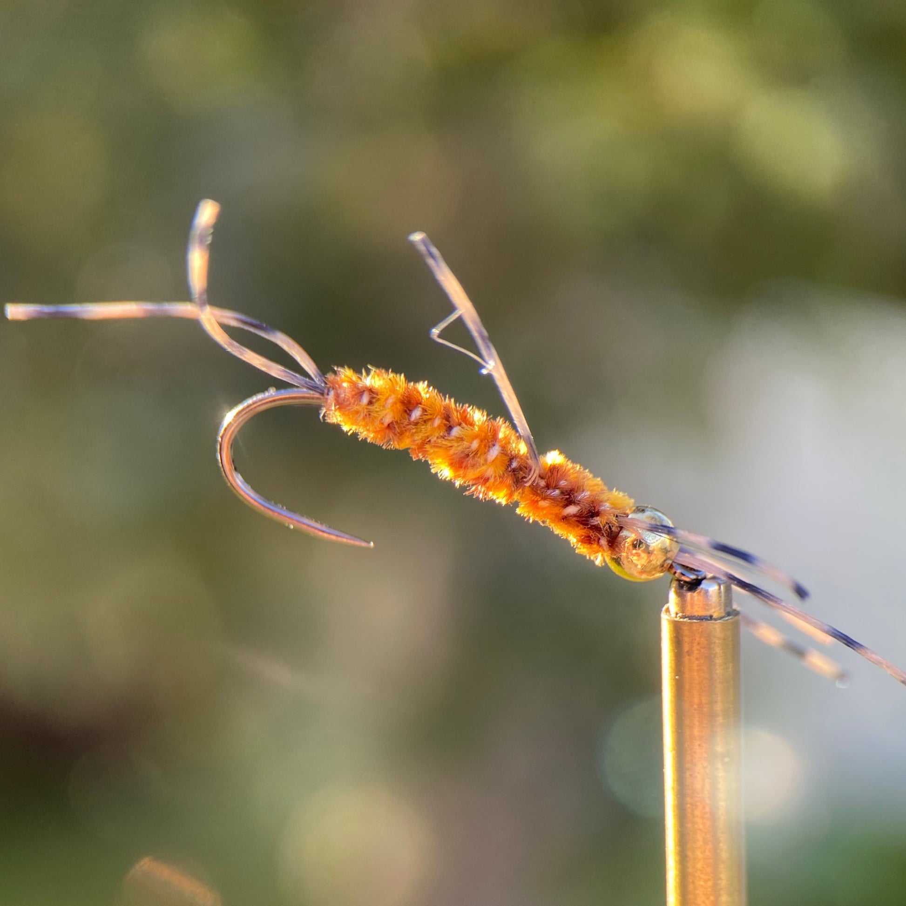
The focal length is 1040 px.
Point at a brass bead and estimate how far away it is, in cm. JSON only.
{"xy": [642, 549], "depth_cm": 4.4}
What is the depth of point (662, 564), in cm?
4.4
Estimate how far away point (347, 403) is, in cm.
4.6
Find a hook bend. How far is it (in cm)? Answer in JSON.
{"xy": [246, 488], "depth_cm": 4.8}
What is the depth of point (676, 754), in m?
0.044
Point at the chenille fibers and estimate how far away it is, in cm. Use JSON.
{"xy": [477, 455], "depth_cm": 4.6}
